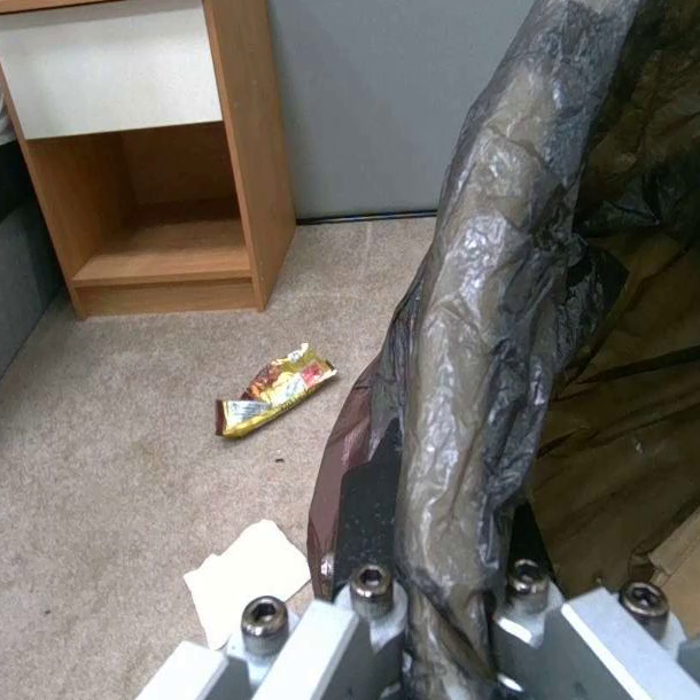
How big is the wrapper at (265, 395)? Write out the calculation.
Physical size ≈ 18.4 cm
Edges: (216, 430), (320, 357)
Size in the image = √((320 − 216)² + (430 − 357)²) = 127 px
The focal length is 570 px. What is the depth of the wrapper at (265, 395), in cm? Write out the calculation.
Depth = focal length × physical size ÷ size in the image = 570 × 18.4 ÷ 127 = 82.6 cm
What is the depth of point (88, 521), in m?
0.70
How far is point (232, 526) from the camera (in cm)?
69.3
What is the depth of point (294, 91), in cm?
105.4
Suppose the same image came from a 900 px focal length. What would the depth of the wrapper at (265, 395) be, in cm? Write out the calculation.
Depth = focal length × physical size ÷ size in the image = 900 × 18.4 ÷ 127 = 130.4 cm
